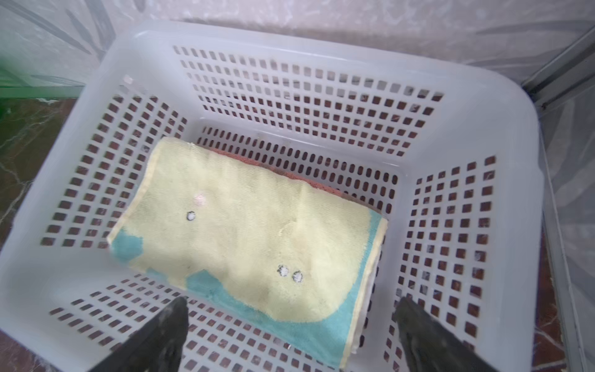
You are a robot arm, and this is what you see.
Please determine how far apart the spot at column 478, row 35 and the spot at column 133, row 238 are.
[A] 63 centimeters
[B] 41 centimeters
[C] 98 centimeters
B
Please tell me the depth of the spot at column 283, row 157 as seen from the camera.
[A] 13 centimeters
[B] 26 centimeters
B
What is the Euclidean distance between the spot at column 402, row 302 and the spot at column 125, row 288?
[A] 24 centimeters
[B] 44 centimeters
A
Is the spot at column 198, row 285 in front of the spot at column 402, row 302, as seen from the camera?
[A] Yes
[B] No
B
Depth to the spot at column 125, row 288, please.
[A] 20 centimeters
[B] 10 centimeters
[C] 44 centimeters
A
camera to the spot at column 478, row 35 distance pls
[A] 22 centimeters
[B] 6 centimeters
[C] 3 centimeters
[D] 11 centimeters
A
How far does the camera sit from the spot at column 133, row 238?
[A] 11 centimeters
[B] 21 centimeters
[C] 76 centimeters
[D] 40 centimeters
B
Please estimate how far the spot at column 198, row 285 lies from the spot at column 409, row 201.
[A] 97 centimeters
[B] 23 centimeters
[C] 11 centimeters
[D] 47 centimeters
B
